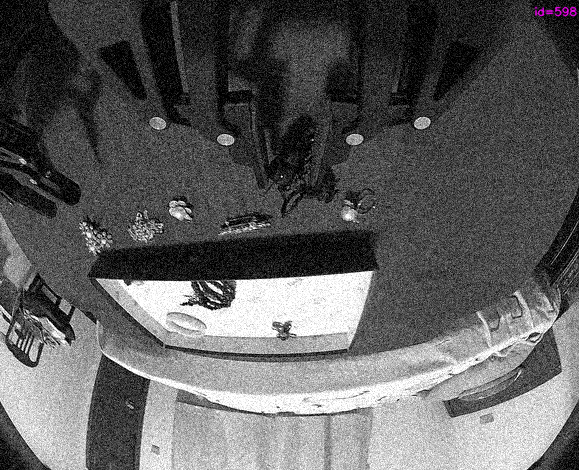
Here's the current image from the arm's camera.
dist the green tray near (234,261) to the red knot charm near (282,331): 160 mm
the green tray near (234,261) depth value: 184 mm
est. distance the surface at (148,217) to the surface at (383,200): 202 mm
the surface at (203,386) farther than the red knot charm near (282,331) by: 168 mm
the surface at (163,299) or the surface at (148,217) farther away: The surface at (163,299)
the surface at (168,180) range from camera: 150 mm
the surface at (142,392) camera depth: 1418 mm
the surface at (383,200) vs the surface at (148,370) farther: The surface at (148,370)
